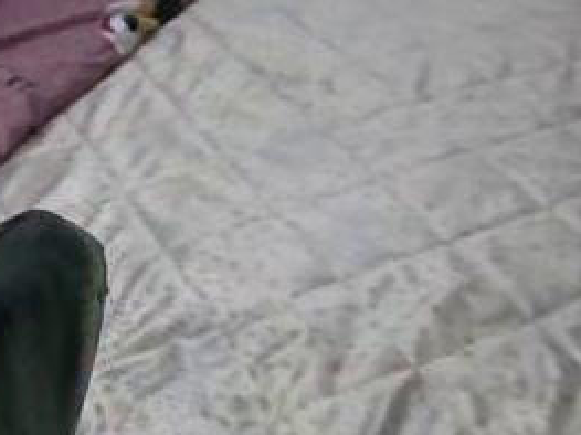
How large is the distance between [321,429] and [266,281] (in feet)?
0.467

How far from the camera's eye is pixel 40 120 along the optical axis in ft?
2.762

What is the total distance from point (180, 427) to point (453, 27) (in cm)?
59.0

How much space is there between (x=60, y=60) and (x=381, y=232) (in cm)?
39.8

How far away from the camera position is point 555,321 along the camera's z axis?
1.989 ft

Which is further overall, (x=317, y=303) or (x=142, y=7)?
(x=142, y=7)

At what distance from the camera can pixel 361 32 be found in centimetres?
97.0

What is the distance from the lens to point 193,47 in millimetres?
958

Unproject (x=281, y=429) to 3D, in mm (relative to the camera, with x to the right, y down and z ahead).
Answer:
(-5, 129, 545)

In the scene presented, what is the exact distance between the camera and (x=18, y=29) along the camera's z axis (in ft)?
3.066

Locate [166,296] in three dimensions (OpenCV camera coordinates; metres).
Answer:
(-0.088, 0.057, 0.646)

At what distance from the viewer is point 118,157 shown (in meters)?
0.797

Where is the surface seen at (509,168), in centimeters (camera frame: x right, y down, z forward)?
(18.5, -4.1, 75.3)

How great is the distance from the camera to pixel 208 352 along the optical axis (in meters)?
0.600

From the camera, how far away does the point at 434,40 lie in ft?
3.111

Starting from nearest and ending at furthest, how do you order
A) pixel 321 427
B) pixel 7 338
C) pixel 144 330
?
pixel 7 338, pixel 321 427, pixel 144 330

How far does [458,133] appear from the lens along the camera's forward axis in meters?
0.800

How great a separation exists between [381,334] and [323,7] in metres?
0.528

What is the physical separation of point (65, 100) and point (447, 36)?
400 millimetres

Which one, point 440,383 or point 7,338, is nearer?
point 7,338

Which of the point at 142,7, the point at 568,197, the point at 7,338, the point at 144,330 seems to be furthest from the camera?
the point at 142,7

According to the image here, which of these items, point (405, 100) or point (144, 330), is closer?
point (144, 330)

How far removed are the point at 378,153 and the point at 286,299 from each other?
0.653 ft
